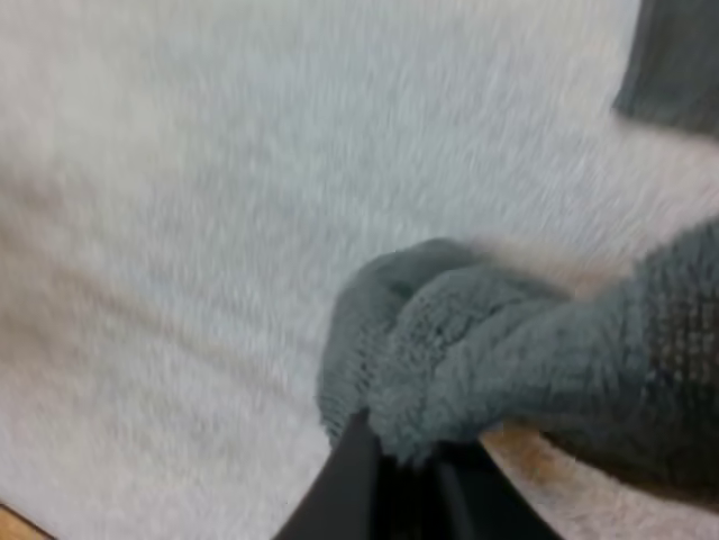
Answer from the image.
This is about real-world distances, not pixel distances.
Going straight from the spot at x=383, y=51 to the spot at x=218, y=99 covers 4.4 inches.
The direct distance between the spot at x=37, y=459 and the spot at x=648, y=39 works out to 17.2 inches.
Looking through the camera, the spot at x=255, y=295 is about 16.4 inches away.
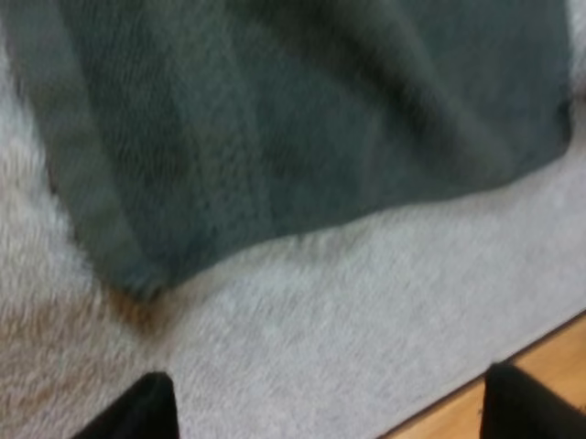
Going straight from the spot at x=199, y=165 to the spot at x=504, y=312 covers 8.0 inches.
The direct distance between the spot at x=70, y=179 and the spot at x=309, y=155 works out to 3.7 inches.
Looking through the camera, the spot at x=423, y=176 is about 10.7 inches away.
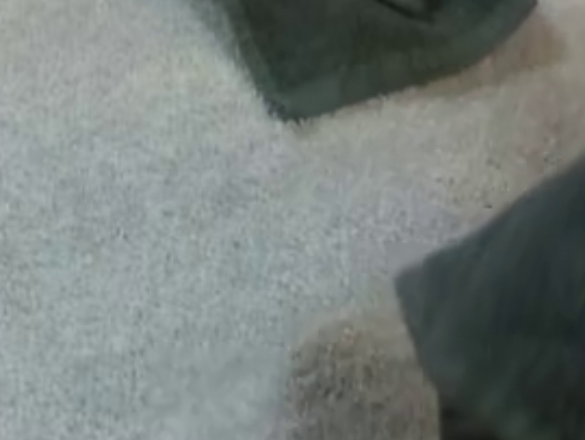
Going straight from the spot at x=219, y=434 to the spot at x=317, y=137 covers 5.6 inches.
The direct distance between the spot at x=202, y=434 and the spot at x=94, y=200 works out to 3.8 inches.
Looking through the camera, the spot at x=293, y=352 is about 17.8 inches away.
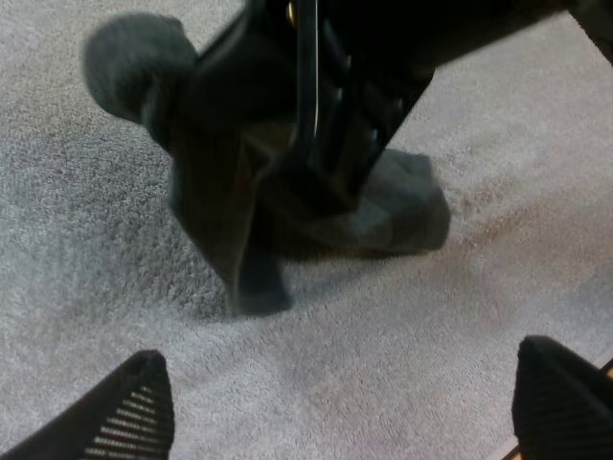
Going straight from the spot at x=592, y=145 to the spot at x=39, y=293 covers 19.7 inches.
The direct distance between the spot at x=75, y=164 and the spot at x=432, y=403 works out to 10.8 inches.
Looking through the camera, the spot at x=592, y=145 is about 22.5 inches away.
